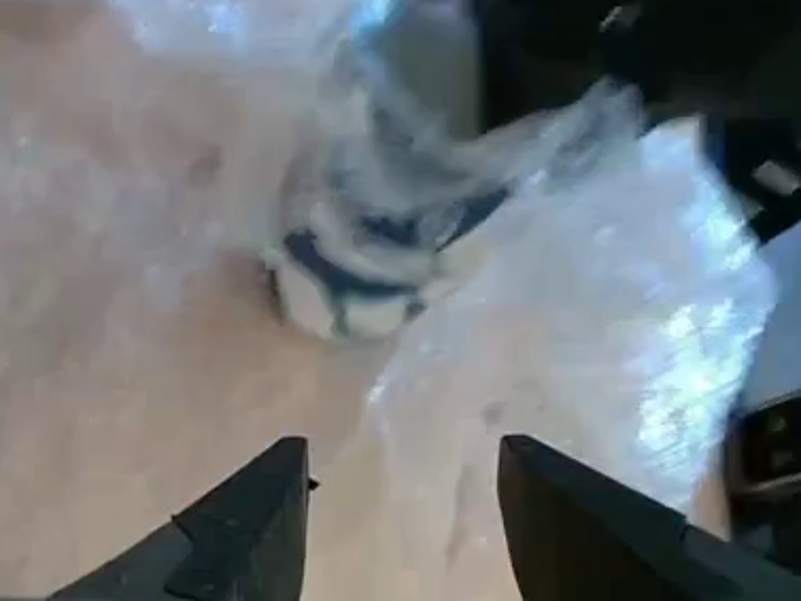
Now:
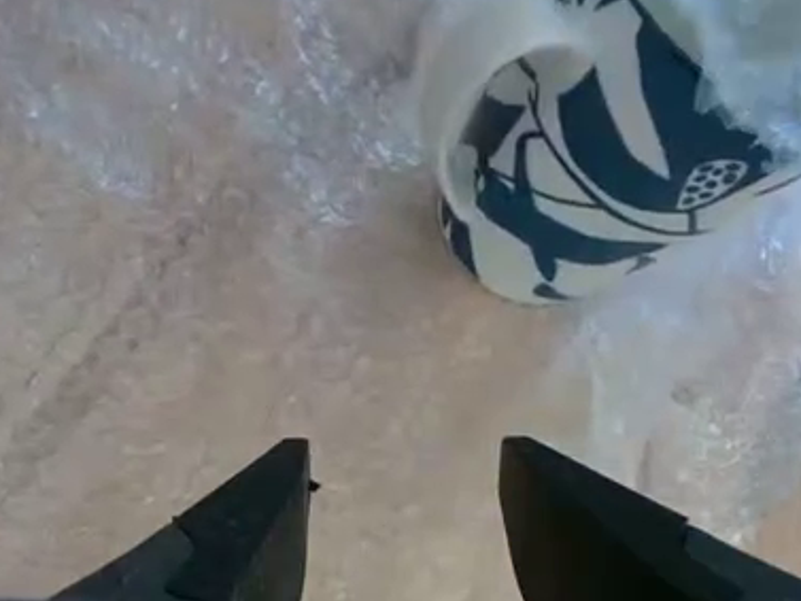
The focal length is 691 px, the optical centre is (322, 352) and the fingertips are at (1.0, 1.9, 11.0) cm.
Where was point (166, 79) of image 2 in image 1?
[12, 181]
